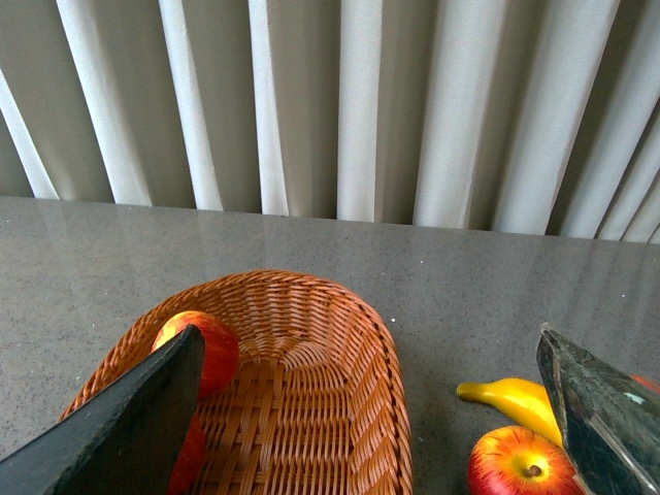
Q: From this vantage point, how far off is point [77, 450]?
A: Approximately 6.1 centimetres
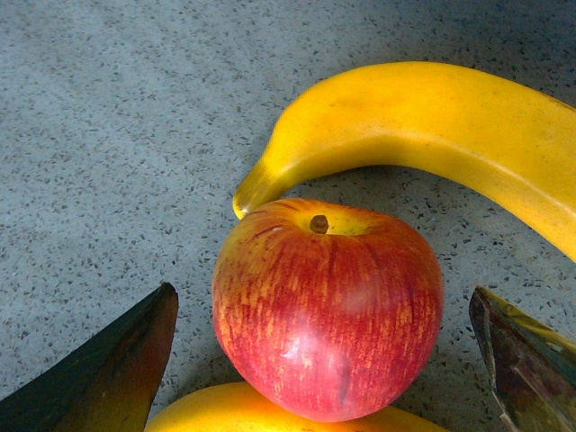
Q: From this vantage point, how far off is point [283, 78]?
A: Approximately 19.3 centimetres
